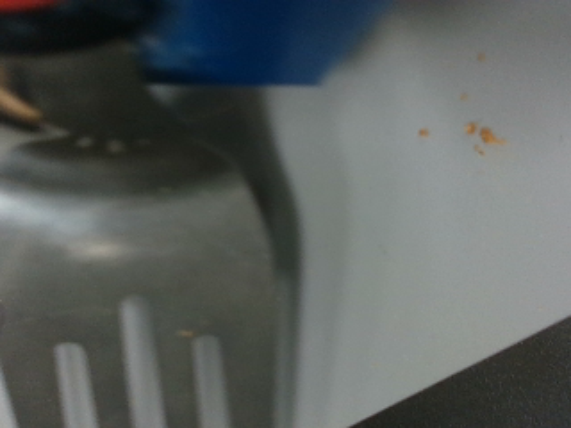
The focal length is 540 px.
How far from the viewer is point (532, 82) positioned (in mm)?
85

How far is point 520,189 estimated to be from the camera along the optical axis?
0.301 ft

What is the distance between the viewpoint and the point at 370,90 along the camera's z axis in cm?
8.4

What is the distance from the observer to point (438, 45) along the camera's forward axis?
0.082 m

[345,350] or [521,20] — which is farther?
[345,350]

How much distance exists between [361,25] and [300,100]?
0.014m

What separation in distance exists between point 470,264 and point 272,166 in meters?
0.040

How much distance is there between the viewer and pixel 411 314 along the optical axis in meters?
0.100

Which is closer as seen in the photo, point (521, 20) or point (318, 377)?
point (521, 20)

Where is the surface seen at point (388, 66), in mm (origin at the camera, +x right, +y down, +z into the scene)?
(14, -22, 83)

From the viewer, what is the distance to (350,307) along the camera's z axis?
0.323 ft

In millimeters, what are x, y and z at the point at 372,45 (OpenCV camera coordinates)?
(12, -25, 81)

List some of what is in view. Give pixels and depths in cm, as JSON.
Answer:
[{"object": "grey roof", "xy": [429, 214], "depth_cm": 9.2}]

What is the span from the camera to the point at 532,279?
9.9 centimetres

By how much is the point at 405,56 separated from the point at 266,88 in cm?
2.1

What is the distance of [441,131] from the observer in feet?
0.285

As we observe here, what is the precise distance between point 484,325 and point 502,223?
0.021 m
